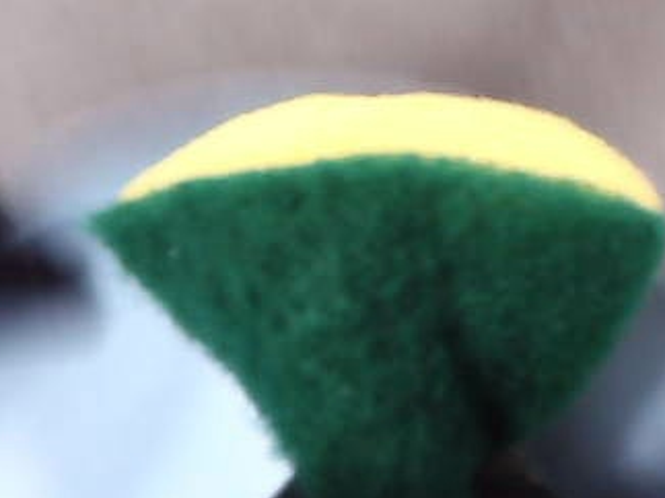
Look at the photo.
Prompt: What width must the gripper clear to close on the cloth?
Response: I'd estimate 0.047 meters.

